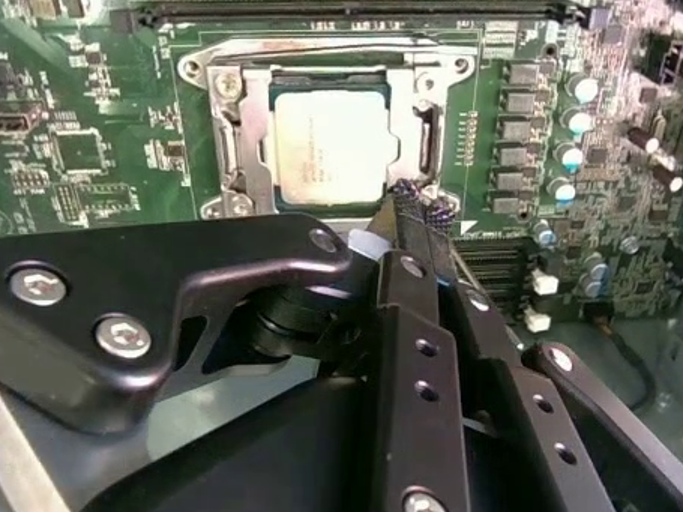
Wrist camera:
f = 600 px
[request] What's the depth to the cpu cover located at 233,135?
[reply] roughly 8.5 in
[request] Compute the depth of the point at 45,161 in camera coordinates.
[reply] roughly 8.8 in
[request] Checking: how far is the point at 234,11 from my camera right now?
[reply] roughly 7.7 in
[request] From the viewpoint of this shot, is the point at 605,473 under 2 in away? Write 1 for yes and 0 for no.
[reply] 0
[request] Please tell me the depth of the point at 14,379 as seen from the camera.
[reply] roughly 2.8 in
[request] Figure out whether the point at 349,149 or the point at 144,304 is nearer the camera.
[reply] the point at 144,304
